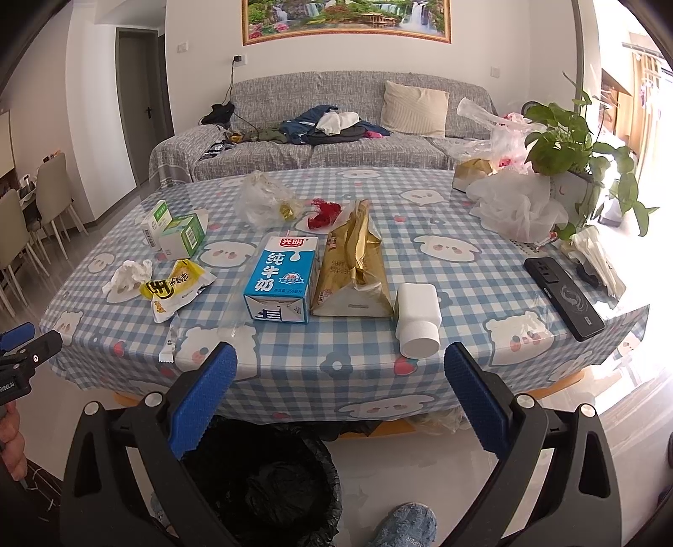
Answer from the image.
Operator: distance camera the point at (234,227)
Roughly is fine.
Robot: Roughly 0.4 m
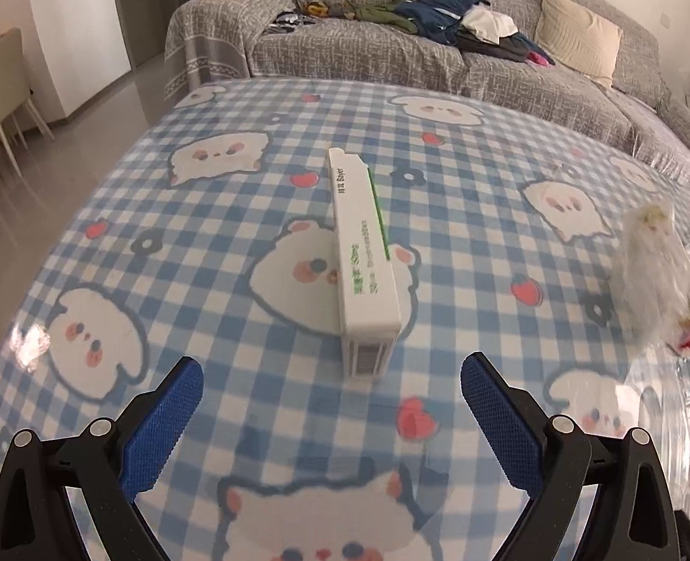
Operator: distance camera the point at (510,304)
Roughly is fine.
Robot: Roughly 0.2 m
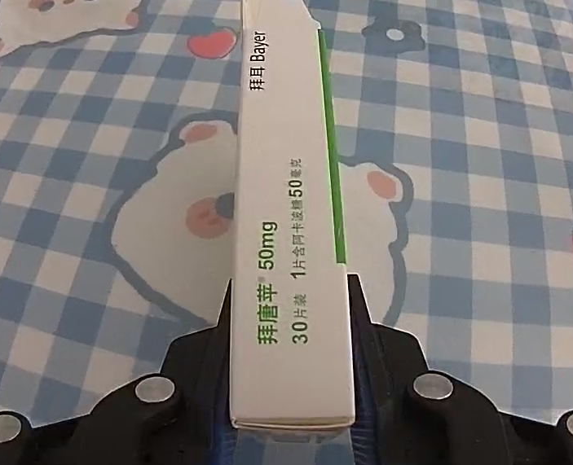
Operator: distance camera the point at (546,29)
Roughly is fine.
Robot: Roughly 0.2 m
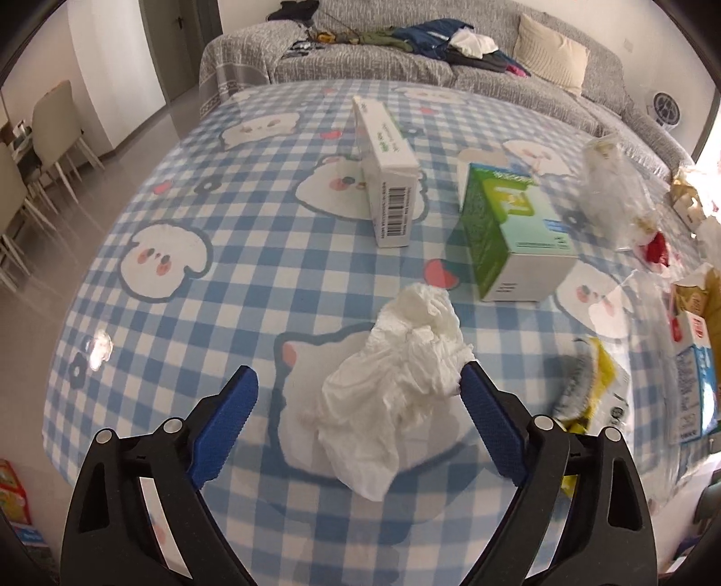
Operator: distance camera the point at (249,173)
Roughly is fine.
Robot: Roughly 0.2 m
